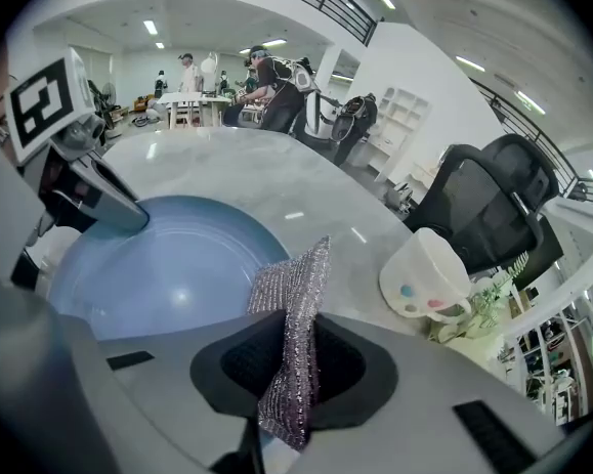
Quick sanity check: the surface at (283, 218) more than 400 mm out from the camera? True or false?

false

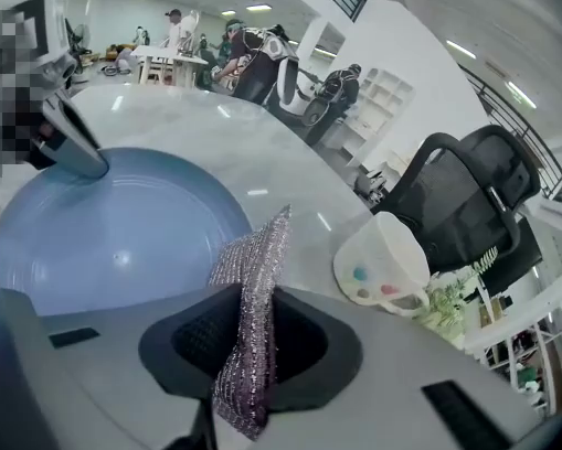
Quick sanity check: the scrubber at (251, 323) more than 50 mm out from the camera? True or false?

true

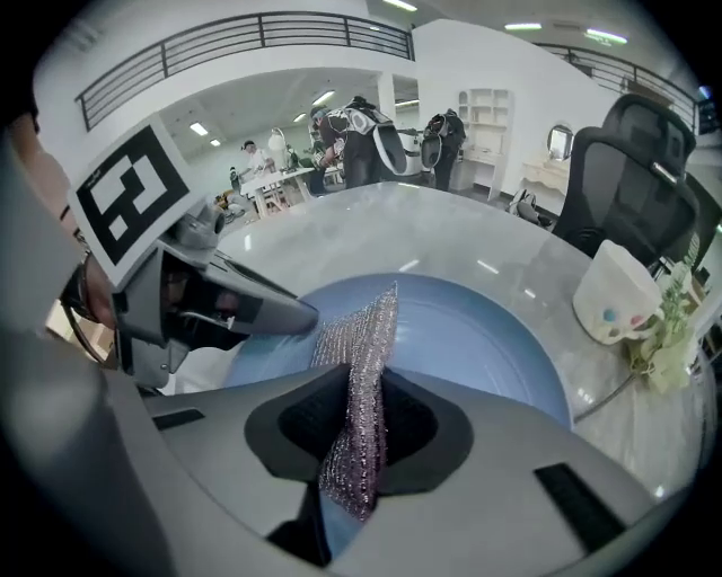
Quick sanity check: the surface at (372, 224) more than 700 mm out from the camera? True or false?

false

